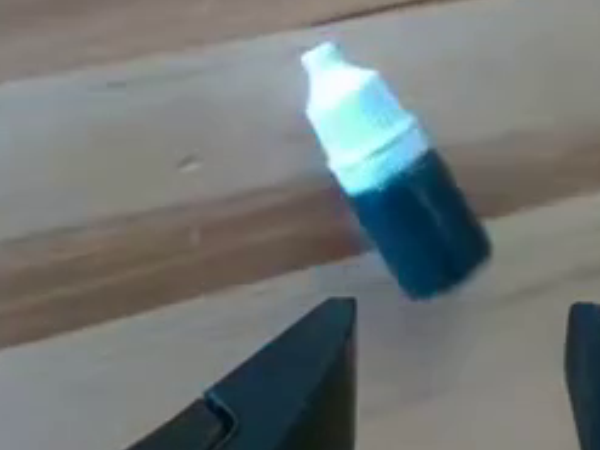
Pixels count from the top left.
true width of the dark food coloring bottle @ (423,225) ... 17 mm
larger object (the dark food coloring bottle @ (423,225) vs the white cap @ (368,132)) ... The dark food coloring bottle
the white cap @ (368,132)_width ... 15 mm
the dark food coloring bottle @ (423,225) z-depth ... 143 mm
